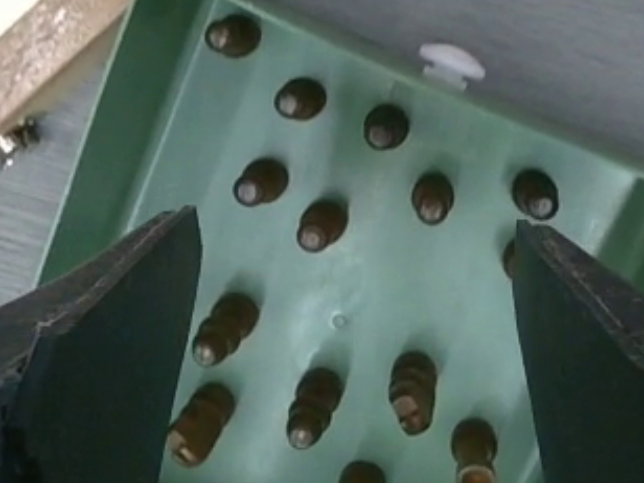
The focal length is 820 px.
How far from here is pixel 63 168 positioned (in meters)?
0.31

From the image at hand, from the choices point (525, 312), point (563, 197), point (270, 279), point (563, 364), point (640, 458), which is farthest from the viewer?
point (270, 279)

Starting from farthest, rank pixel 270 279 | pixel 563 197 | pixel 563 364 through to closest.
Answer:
1. pixel 270 279
2. pixel 563 197
3. pixel 563 364

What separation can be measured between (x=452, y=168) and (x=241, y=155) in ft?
0.25

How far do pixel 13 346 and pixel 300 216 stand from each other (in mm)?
210

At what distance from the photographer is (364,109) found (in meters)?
0.28

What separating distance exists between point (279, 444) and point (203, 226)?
0.09 m

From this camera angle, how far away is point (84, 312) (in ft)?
0.33

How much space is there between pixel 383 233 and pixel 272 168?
0.150 feet

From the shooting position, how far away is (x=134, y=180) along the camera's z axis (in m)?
0.30

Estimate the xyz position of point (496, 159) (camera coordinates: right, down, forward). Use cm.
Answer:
(6.1, -2.9, 28.3)

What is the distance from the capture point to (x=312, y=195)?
29.6 cm

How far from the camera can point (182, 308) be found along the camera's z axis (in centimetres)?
14.6

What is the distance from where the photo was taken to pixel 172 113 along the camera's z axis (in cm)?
29.5

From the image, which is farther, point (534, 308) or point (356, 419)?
point (356, 419)

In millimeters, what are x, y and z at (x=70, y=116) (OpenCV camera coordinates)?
(-93, -47, 303)

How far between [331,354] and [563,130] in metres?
0.12

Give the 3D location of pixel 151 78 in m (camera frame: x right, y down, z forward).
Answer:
(-0.056, -0.054, 0.270)

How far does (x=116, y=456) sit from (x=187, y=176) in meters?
0.20

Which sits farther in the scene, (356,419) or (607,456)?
(356,419)

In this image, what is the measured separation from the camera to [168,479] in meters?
0.33

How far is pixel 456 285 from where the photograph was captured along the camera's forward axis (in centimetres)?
29.5
